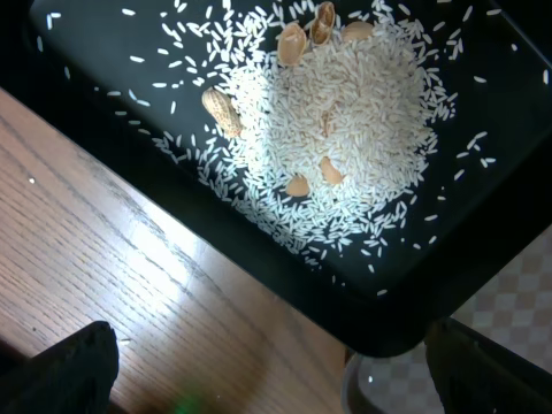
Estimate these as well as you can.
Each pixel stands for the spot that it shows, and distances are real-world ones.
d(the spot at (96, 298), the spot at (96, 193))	7.0 centimetres
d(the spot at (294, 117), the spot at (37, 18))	13.9 centimetres
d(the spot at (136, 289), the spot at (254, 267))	9.1 centimetres
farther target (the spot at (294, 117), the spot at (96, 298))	The spot at (96, 298)
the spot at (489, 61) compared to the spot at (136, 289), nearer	The spot at (489, 61)
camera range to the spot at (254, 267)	18.9 centimetres
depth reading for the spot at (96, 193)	21.4 centimetres
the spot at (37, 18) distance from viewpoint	18.4 centimetres
